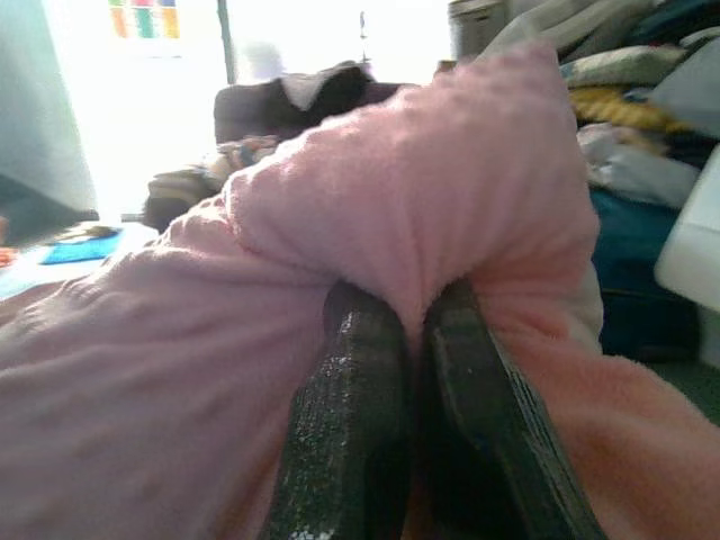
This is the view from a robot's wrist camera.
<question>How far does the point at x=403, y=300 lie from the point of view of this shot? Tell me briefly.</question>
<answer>I'd estimate 7.8 centimetres.</answer>
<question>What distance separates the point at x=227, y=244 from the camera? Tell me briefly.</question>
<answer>Close to 11.8 centimetres.</answer>
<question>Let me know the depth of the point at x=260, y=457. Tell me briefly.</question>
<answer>Close to 8.7 centimetres.</answer>
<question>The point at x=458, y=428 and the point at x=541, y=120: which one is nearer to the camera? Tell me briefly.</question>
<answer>The point at x=458, y=428 is closer.</answer>
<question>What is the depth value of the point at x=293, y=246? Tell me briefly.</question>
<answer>Roughly 9.9 centimetres.</answer>
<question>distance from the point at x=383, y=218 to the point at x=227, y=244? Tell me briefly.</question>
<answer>approx 5.3 centimetres</answer>
